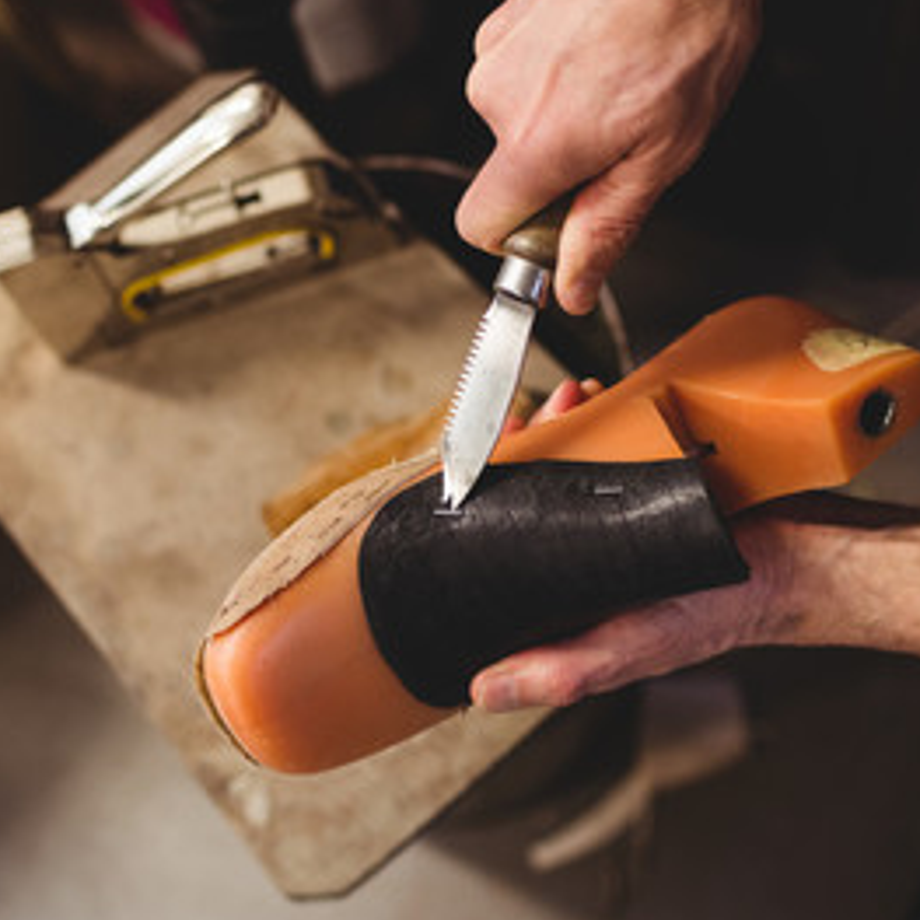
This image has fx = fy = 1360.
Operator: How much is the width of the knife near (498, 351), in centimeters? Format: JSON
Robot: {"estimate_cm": 1.7}
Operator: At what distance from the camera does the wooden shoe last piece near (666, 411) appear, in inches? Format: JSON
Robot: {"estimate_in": 18.2}
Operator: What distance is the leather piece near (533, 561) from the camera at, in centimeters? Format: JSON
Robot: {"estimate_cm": 44.2}
